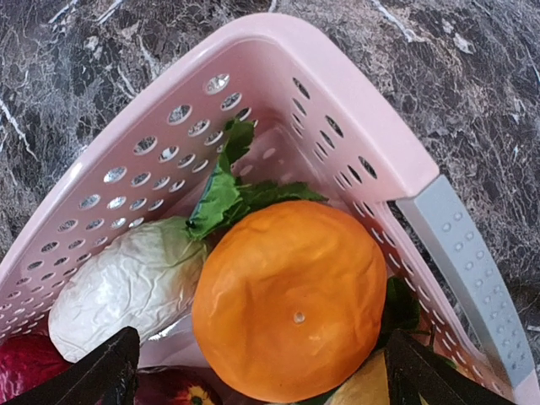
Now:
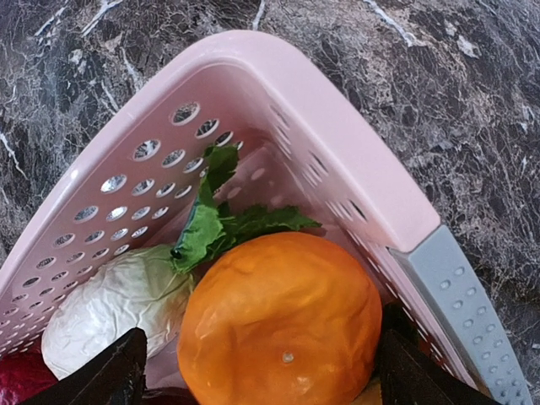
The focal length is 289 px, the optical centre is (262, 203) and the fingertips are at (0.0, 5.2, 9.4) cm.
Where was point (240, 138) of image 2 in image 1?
[256, 117]
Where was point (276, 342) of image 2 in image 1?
[289, 300]
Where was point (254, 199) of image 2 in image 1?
[265, 176]
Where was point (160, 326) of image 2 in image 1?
[174, 292]
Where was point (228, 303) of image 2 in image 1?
[245, 259]
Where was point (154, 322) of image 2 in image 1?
[168, 288]
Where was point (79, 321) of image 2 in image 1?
[92, 289]
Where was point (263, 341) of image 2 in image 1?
[276, 299]
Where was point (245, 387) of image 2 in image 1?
[259, 347]
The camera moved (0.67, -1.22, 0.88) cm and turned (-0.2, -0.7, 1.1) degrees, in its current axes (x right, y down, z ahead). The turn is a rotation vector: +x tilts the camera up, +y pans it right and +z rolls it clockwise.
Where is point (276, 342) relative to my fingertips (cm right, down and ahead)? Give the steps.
Same point in image 1: (289, 300)
Lens distortion: too large to triangulate
Depth by eye: about 8.3 cm
Right of the camera: about 0.4 cm
Down from the camera: about 4.3 cm
From the fingertips = (right, down, depth) - fingertips = (0.4, 4.3, 8.3) - (0.0, 5.2, 9.4) = (0.4, -0.9, -1.1) cm
Between the fingers? maybe
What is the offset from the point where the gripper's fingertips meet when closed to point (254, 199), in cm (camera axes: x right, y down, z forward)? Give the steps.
Same point in image 1: (265, 176)
Lens distortion: small
Without the rotation = (265, 176) rotated by (0.2, 0.7, -1.1) degrees = (268, 175)
Shift in y = 175 - 199 = -24 px
Pixels from centre = 175 - 203 = -28 px
Depth = (focal length * move down - pixels from centre * move ahead) / shift = (289 * (-1.22) - (-28) * 0.88) / (-24) = (-352.58 - (-24.64)) / (-24) = -327.94 / (-24) = 13.7 cm
Right of the camera = (x - centre x) * depth / focal length = (254 - 262) * 13.7 / 289 = -0.4 cm
Down from the camera = (y - centre y) * depth / focal length = (199 - 203) * 13.7 / 289 = -0.2 cm
From the fingertips = (right, down, depth) - fingertips = (-0.4, -0.2, 13.7) - (0.0, 5.2, 9.4) = (-0.4, -5.4, 4.3) cm
Between the fingers? no
